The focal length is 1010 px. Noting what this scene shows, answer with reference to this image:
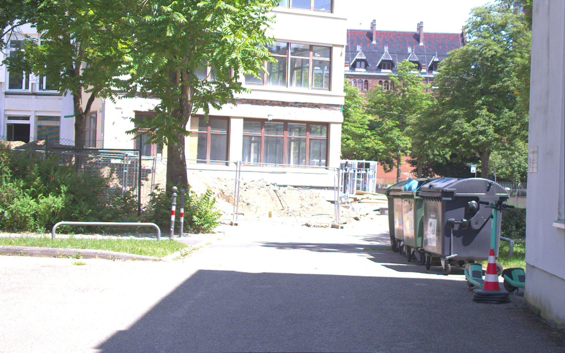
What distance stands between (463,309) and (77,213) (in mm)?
12588

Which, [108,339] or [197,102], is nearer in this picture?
[108,339]

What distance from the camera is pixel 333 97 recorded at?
54430mm

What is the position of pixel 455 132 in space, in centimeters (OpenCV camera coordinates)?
(1111, -254, 6417)

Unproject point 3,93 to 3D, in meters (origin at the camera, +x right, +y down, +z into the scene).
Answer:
(-15.22, -4.36, 55.37)

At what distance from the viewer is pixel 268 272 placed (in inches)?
563

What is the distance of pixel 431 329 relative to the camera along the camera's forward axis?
9749 millimetres

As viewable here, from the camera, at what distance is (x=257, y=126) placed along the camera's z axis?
6044 centimetres

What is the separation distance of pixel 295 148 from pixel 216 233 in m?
30.7

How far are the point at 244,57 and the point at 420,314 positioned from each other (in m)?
10.6

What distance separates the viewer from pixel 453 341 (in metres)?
8.93

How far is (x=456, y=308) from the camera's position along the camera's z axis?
11.2 metres

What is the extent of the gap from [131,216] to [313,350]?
48.9 ft

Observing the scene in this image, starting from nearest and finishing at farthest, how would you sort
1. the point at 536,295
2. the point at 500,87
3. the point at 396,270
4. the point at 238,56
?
the point at 536,295
the point at 396,270
the point at 238,56
the point at 500,87

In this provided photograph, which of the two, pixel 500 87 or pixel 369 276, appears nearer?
pixel 369 276

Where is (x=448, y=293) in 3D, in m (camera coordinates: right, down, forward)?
(2.08, 1.49, 12.53)

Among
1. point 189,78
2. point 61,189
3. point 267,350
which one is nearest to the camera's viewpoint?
point 267,350

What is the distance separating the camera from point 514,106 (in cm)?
6243

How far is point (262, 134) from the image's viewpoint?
53.0 metres

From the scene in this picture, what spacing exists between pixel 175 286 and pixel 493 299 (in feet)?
12.6

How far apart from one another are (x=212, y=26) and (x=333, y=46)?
34.5m

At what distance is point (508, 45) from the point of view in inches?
2442

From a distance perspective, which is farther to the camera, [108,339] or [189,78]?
[189,78]
